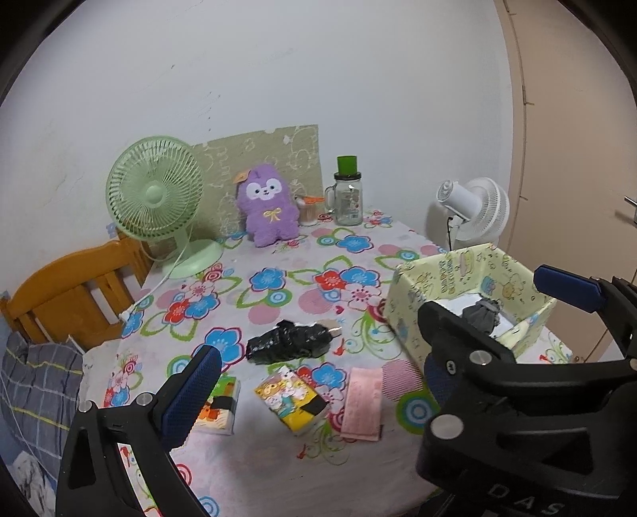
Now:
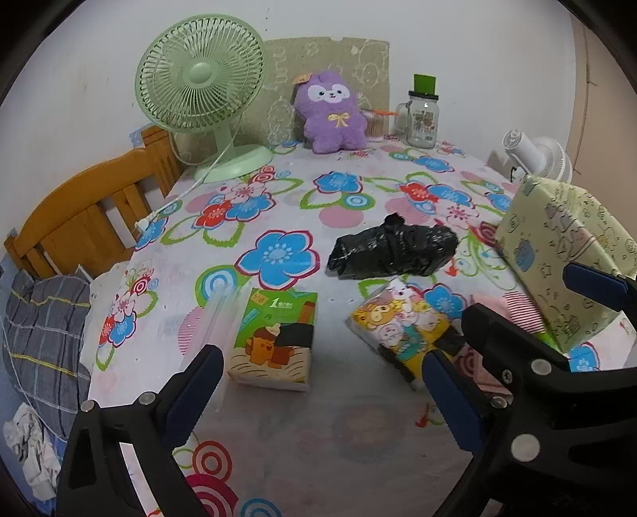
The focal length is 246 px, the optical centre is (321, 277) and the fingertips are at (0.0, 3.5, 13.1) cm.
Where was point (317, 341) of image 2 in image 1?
[239, 405]
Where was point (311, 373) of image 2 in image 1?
[233, 424]
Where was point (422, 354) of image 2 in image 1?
[291, 414]
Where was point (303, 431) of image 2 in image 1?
[229, 458]
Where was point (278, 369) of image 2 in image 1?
[211, 422]
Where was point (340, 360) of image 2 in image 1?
[250, 416]
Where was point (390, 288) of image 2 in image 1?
[280, 372]
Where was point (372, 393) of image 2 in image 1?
[269, 437]
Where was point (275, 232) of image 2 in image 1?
[218, 329]
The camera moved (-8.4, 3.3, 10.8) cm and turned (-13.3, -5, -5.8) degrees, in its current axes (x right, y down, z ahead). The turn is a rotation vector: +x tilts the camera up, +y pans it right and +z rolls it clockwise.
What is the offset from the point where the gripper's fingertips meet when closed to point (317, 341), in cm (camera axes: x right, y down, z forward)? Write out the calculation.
Match in image 1: (239, 405)
Lens distortion: too large to triangulate
Depth by eye ≈ 18.1 cm
Right of the camera = (x − centre x) × depth / focal length = (317 − 321) × 18.1 / 246 = -0.3 cm
Down from the camera = (y − centre y) × depth / focal length = (341 − 277) × 18.1 / 246 = 4.7 cm
Offset = (right, down, depth) − fingertips = (-0.3, 4.7, 18.1) − (0.0, 3.5, 13.1) = (-0.3, 1.2, 5.0) cm
Would the fingertips close on that exact spot? no
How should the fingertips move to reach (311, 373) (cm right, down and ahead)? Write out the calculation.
Match in image 1: (233, 424)
Lens distortion: too large to triangulate
Depth by eye ≈ 16.3 cm
Right of the camera ≈ -0.7 cm
Down from the camera ≈ 6.7 cm
Offset = (right, down, depth) − fingertips = (-0.7, 6.7, 16.3) − (0.0, 3.5, 13.1) = (-0.7, 3.2, 3.2) cm
Would the fingertips close on that exact spot? no
